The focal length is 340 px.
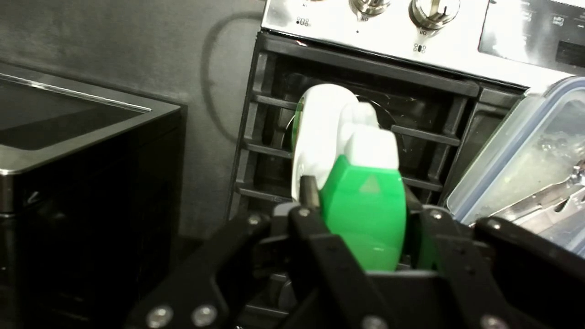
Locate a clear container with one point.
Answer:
[496, 151]

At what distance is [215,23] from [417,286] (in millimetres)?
456

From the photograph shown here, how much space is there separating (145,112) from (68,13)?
20.3 centimetres

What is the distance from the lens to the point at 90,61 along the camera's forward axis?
0.483 metres

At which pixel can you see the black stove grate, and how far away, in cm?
(365, 61), 37.6 cm

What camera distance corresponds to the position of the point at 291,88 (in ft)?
1.477

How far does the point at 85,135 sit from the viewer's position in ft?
0.931

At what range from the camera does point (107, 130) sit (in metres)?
0.309

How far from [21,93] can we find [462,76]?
505 millimetres

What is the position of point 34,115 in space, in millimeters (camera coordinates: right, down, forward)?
(-239, -45, 311)

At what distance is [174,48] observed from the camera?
0.474 meters

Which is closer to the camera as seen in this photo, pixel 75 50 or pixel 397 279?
pixel 397 279

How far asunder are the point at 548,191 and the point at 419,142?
0.534 ft

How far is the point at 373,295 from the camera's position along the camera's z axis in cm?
7.6

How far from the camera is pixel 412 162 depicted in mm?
483

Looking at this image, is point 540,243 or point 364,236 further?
point 364,236

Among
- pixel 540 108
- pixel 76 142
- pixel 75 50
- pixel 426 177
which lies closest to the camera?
pixel 76 142

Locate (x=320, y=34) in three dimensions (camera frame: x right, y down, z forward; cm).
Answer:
(3.2, -15.1, 38.8)

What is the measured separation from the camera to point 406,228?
0.139m
